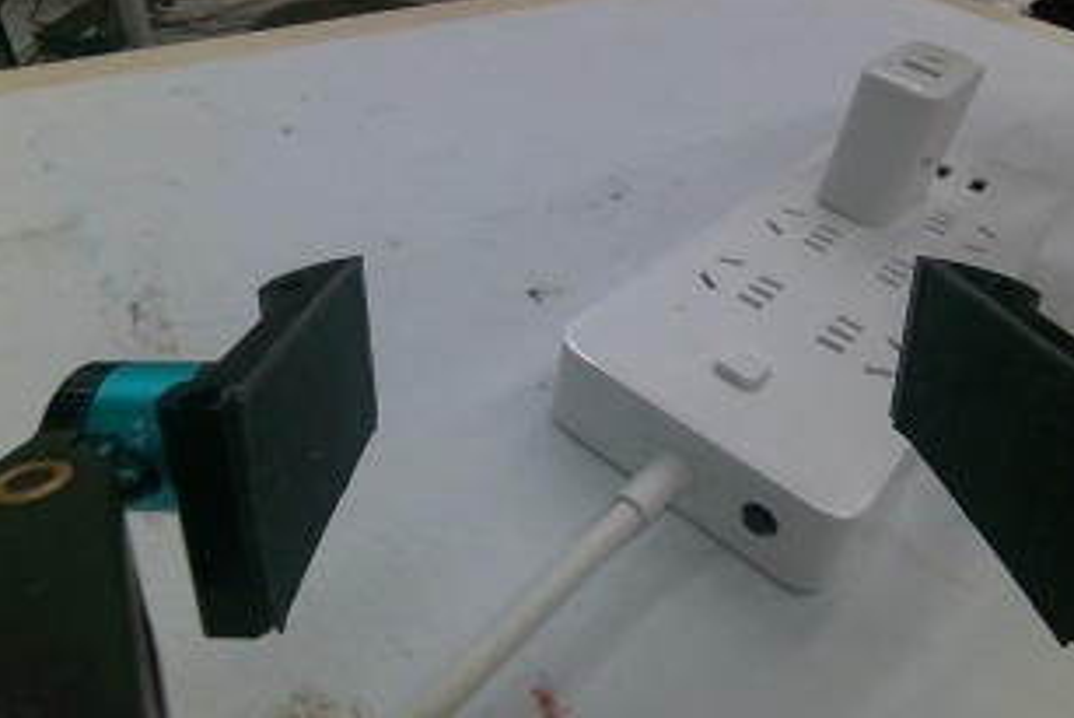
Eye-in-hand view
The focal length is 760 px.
[request] When the power strip at <729, 366> is moved to the white plug adapter at <914, 92>, does it go right or left in the photo?
[reply] Right
[request] To get the power strip at <729, 366> onto the white plug adapter at <914, 92>, is the required image direction down or up?
[reply] Up
[request] Is the white plug adapter at <914, 92> slimmer than 20 mm?
[reply] No
